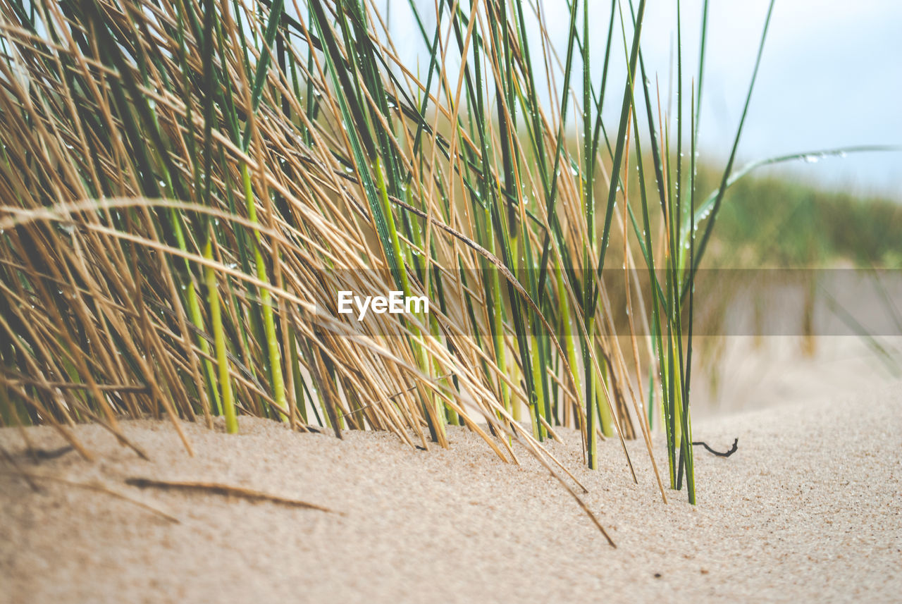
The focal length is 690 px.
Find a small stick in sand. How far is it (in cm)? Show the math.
Position in the image: (225, 490)
Edge pixels: (125, 480), (340, 512)
Size in pixels = sqrt((340 - 125)^2 + (512 - 480)^2) = 217 px
True size ≈ 11.0 cm
Distance = focal length * true size / size in pixels = 690 * 11.0 / 217 = 35.0 cm
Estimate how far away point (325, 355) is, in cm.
44.8
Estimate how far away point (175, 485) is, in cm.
34.5
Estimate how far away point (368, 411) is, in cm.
47.7
